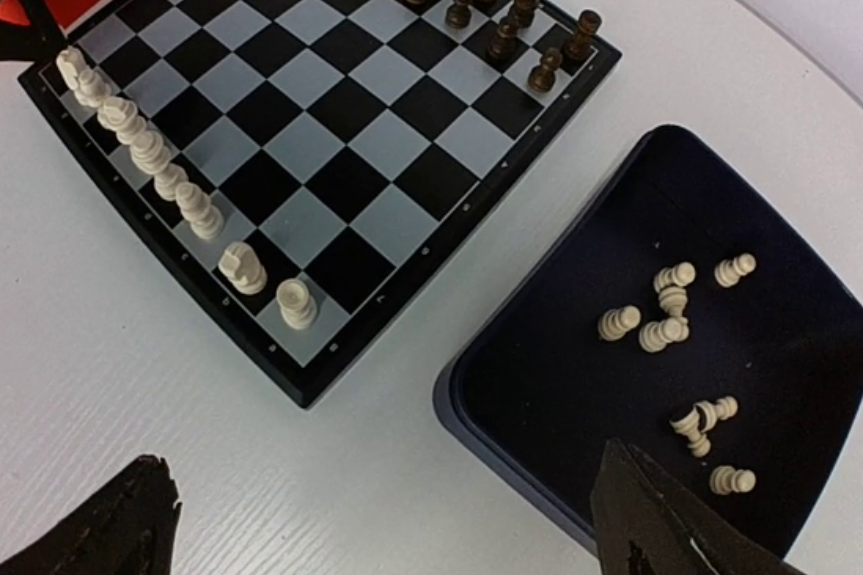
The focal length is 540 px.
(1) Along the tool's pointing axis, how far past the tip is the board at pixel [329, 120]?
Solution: ~21.8 cm.
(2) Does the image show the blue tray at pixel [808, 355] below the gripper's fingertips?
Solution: No.
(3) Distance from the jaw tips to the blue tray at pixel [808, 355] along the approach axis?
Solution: ~11.9 cm.
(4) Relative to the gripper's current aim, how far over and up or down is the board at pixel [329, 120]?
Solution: 2.8 cm to the left, 0.7 cm up.
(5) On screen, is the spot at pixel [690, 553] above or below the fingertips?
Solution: Below.
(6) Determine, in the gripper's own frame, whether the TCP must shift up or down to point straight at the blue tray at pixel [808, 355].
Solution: Down.
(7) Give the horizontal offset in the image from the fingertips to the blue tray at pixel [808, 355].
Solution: 25.1 cm to the right.
